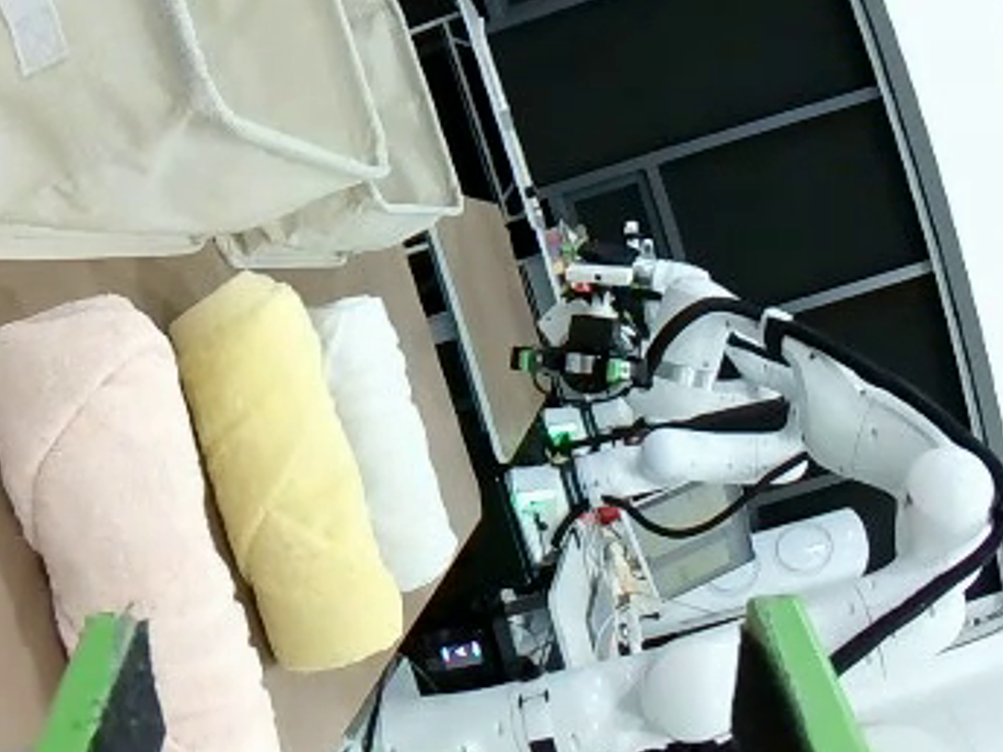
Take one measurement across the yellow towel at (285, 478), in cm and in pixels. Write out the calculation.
Physical size ≈ 21.6 cm
Opposite edges: (224, 286), (344, 664)
Apparent size = √((344 - 224)² + (664 - 286)²) = 397 px
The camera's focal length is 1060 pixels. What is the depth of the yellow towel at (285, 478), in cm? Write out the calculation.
Depth = focal length × physical size / apparent size = 1060 × 21.6 / 397 = 57.7 cm
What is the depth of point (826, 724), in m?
0.115
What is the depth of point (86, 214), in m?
0.418
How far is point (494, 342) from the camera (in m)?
2.317
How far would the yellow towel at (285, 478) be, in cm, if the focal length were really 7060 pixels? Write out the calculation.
Depth = focal length × physical size / apparent size = 7060 × 21.6 / 397 = 384.1 cm
